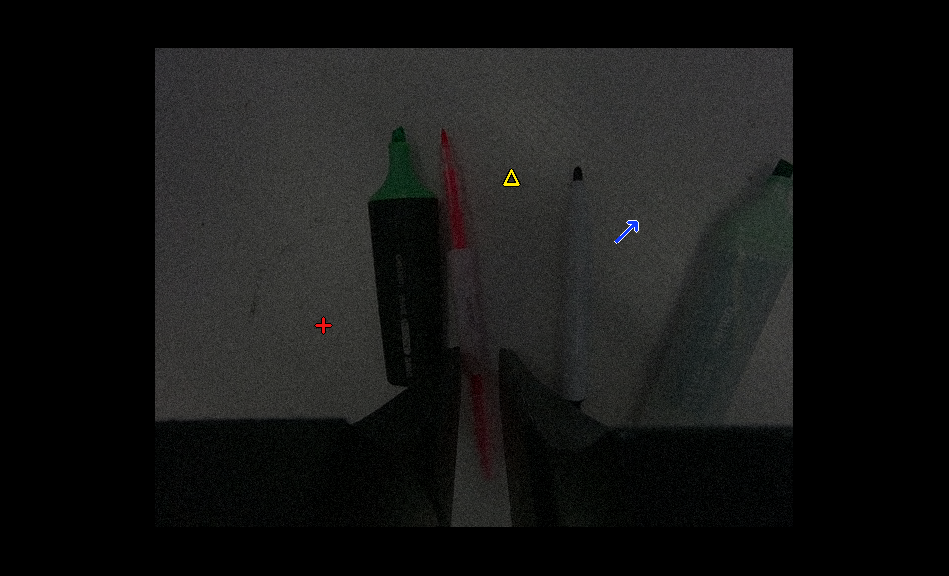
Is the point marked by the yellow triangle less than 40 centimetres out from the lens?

Yes.

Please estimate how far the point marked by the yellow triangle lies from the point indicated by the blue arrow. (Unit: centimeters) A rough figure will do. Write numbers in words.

Five centimetres.

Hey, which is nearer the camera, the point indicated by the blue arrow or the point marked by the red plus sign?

The point indicated by the blue arrow.

